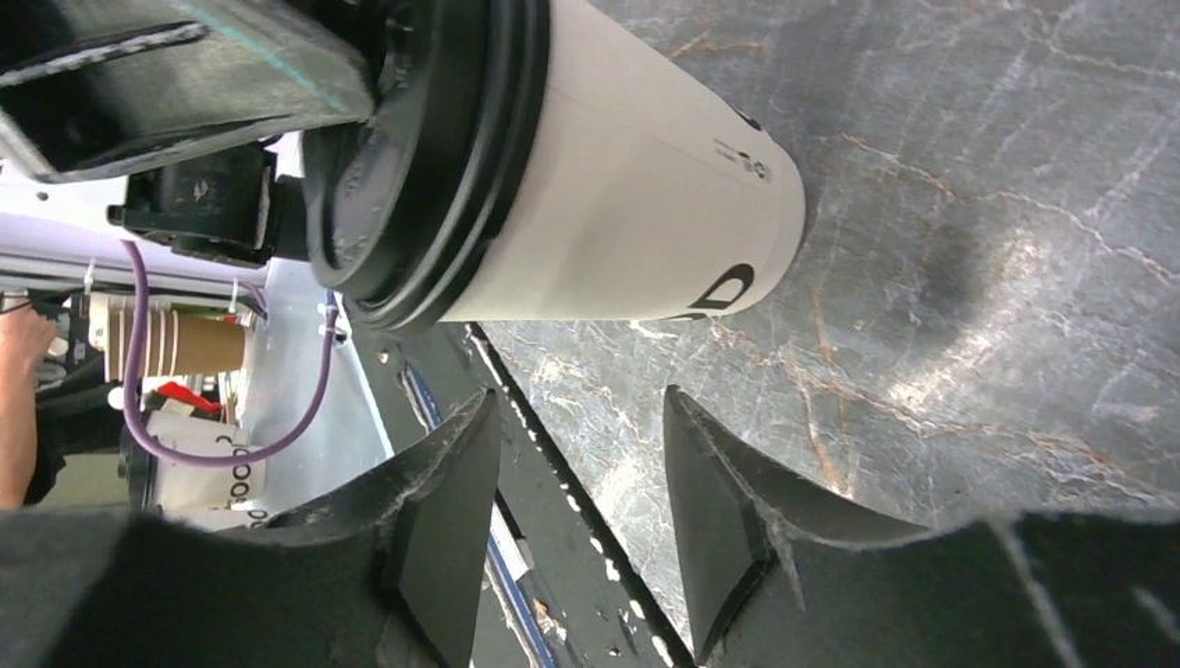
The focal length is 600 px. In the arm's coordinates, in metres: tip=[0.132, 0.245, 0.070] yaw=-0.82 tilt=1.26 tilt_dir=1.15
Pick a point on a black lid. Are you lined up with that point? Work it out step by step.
Black lid: at (411, 181)
Where the gripper would land, going straight down: (740, 411)
Gap right in the image: about 0.026 m, after correcting for the viewing angle (in raw pixels, the point is left of the landing spot)
Gap up in the image: about 0.033 m
Image right, in the arm's axes = (cos(yaw), sin(yaw)) = (cos(-0.82), sin(-0.82)) = (0.682, -0.731)
Image up, in the arm's axes = (-sin(yaw), cos(yaw)) = (0.731, 0.682)
Move = gap right * image right + gap up * image up = 0.026 * (0.682, -0.731) + 0.033 * (0.731, 0.682) = (0.042, 0.004) m
Goal = tip + move = (0.132, 0.245) + (0.042, 0.004) = (0.174, 0.249) m
Length of the move = sqrt(0.042^2 + 0.004^2) = 0.042 m
Lined up (within 0.02 m)? 0.042 >= 0.02, so no
